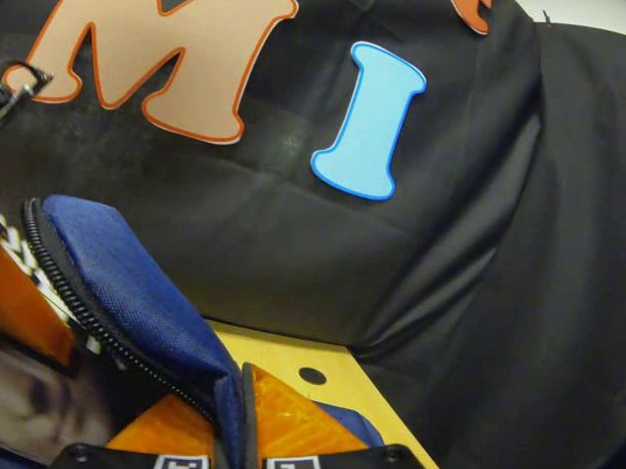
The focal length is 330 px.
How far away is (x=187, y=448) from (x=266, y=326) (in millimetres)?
532

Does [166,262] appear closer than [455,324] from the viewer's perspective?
Yes

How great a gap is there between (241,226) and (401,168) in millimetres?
303

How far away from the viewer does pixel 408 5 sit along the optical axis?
1.553 feet

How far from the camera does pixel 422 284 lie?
0.662 metres

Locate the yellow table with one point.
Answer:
[370,422]

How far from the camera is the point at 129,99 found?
34.7 cm

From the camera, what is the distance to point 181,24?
323mm

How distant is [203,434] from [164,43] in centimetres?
46.6

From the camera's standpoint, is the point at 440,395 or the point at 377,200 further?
the point at 440,395

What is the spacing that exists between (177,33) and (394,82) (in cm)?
36.7

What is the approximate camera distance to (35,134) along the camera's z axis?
0.310 meters

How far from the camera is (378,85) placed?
19.44 inches

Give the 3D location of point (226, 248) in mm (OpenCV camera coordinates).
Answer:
(-133, 26, 489)

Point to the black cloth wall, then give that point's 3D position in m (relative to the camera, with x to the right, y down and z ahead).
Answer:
(502, 239), at (0.496, 0.017, 0.737)

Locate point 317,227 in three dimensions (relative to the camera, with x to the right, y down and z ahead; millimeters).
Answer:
(7, -13, 528)

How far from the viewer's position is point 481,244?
27.56 inches

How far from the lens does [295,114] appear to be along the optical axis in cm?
45.3
